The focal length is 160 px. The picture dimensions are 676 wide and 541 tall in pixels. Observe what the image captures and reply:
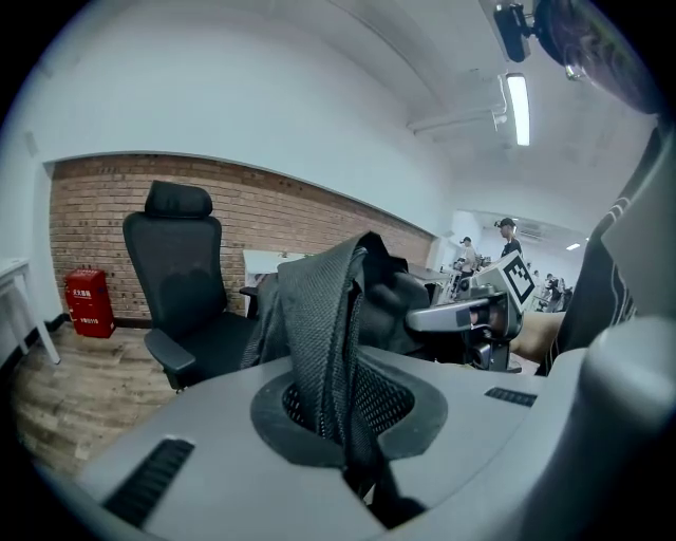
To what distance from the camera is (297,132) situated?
1.067 m

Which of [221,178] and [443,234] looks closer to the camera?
[221,178]

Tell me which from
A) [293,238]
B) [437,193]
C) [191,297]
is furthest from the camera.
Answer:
[437,193]

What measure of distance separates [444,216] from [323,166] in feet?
9.564

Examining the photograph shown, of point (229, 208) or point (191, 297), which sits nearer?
point (191, 297)

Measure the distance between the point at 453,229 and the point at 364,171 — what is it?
8.910ft

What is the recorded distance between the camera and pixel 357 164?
1.493 m

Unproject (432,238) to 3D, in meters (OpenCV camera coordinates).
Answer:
(2.051, -0.678, 3.167)

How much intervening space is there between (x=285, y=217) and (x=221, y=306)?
92.9cm

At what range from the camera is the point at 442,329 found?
6.13 inches

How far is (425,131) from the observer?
1.725 meters

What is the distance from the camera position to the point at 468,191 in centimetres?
261.2

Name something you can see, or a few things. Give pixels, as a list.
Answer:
- bag (359, 297)
- chair (185, 286)

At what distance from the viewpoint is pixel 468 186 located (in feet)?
8.496

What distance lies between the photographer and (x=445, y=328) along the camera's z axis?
0.507ft

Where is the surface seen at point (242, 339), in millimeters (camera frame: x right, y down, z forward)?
(-470, 345, 673)

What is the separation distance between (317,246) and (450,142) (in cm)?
303.8

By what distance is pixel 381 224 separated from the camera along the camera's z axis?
2129mm
